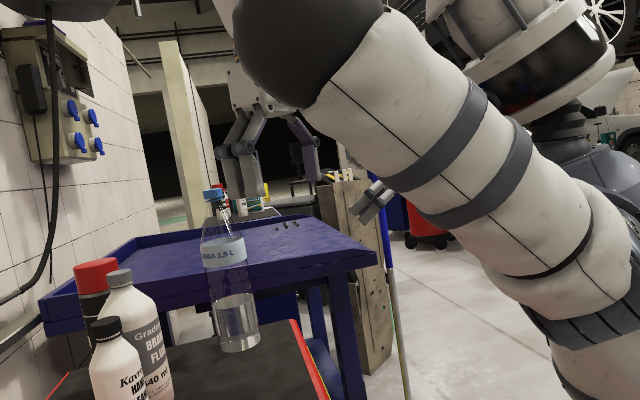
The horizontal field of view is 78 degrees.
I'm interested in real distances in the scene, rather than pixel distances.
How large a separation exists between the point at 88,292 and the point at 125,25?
8823mm

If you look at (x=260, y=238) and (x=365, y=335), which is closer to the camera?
(x=260, y=238)

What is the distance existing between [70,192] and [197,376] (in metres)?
1.16

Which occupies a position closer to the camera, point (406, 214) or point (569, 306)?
point (569, 306)

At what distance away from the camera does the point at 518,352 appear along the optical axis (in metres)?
2.07

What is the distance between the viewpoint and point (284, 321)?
0.84m

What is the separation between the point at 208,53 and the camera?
7.96 m

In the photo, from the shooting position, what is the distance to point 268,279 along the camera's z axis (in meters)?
1.11

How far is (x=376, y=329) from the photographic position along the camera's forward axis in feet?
7.03

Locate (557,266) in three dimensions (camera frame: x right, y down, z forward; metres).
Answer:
(0.160, 0.045, 0.269)

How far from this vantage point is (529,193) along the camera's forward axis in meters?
0.24

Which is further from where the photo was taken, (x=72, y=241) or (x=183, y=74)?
(x=183, y=74)

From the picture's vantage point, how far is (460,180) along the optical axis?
0.24 meters

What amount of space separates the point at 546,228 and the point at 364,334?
1.92 m

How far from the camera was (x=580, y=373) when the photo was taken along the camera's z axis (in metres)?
0.44

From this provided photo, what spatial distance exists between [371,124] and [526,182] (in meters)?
0.10

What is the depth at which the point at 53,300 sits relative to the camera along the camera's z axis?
995 millimetres

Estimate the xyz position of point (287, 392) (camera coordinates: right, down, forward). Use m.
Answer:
(-0.047, 0.280, 0.580)

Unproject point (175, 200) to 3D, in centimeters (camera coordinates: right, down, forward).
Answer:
(-839.7, 2.9, 2317.3)

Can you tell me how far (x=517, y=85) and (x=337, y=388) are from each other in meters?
1.37

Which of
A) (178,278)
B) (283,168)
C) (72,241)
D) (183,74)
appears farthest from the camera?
(283,168)

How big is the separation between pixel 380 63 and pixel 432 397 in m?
1.95

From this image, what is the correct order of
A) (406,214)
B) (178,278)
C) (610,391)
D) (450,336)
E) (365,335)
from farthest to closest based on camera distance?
(406,214)
(450,336)
(365,335)
(178,278)
(610,391)
